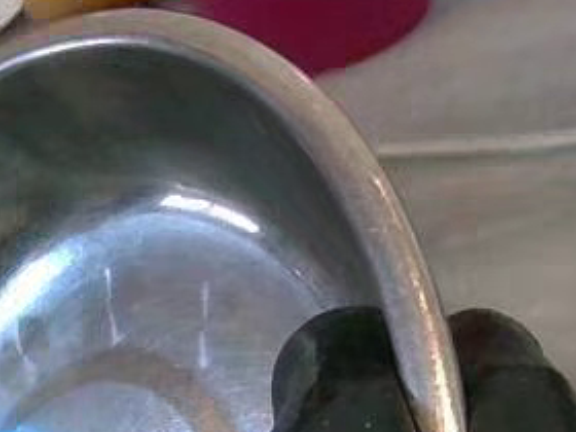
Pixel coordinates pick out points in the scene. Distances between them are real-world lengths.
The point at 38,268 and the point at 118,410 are 4 centimetres apart.
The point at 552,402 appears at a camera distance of 7 centimetres.
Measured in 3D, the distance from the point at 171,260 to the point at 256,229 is 2 centimetres.
